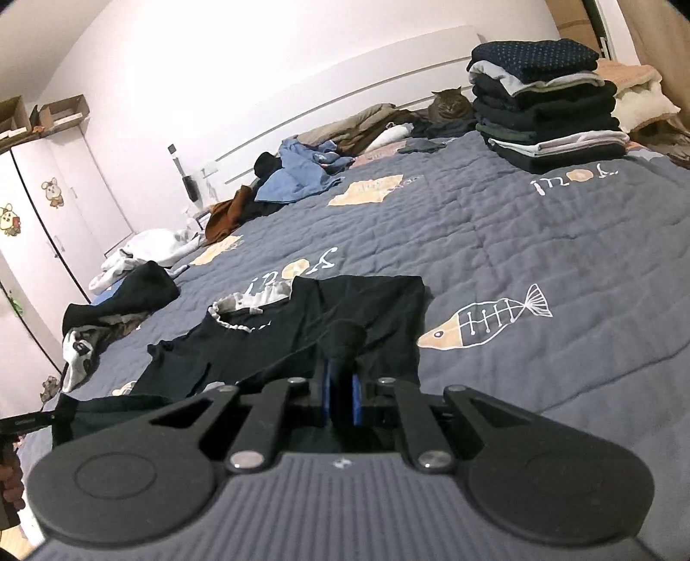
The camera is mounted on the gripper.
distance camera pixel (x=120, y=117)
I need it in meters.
1.738 meters

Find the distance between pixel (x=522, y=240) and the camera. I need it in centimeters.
35.8 centimeters

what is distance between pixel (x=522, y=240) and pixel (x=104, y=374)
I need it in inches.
33.4 inches

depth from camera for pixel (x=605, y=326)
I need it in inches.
8.0 inches

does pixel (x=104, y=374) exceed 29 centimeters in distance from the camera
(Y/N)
Y

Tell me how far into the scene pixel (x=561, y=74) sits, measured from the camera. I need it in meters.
0.410 meters

